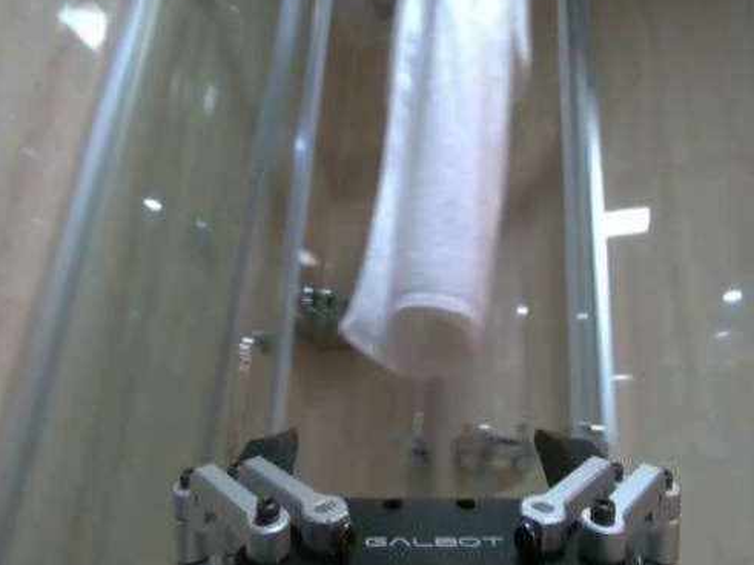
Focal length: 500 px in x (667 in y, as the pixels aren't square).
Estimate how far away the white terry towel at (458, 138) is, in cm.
68.2
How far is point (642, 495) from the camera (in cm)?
13.7
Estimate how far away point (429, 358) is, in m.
0.595
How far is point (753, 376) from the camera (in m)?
1.150
